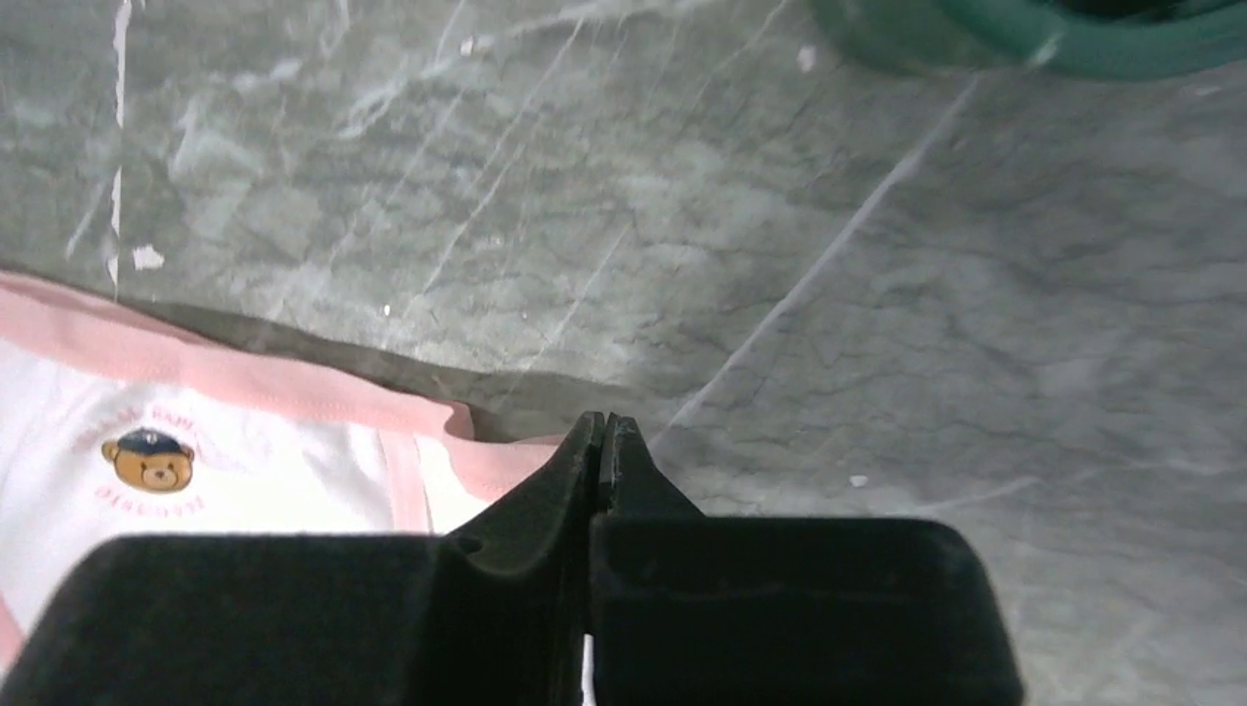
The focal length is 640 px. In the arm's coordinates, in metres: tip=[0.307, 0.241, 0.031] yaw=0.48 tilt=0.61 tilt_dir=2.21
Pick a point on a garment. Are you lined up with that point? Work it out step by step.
Garment: pixel (175, 434)
Spot straight below the gripper: (623, 397)
Offset right in the image ≈ -0.130 m
Offset up in the image ≈ -0.014 m
Image right, in the arm's axes = (cos(yaw), sin(yaw)) = (cos(0.48), sin(0.48)) = (0.887, 0.462)
Image up, in the arm's axes = (-sin(yaw), cos(yaw)) = (-0.462, 0.887)
Move = offset right * image right + offset up * image up = -0.130 * (0.887, 0.462) + (-0.014) * (-0.462, 0.887) = (-0.109, -0.072) m
Goal = tip + move = (0.307, 0.241) + (-0.109, -0.072) = (0.198, 0.169) m
Distance to move = sqrt((-0.109)^2 + (-0.072)^2) = 0.131 m
Lined up (within 0.02 m)? 0.131 >= 0.02, so no
